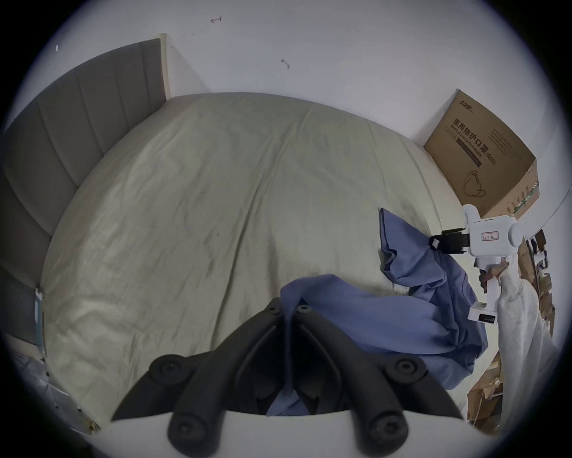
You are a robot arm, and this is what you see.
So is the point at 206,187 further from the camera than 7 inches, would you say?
Yes
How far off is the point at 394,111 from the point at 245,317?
About 42.2 inches apart.
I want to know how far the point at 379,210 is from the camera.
The depth is 13.0 inches.
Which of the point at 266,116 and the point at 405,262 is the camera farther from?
I'd go with the point at 266,116.
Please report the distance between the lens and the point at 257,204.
Somewhere near 10.9 inches.
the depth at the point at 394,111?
The depth is 25.2 inches.
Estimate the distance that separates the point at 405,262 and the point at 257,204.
Looks like 11.5 inches.
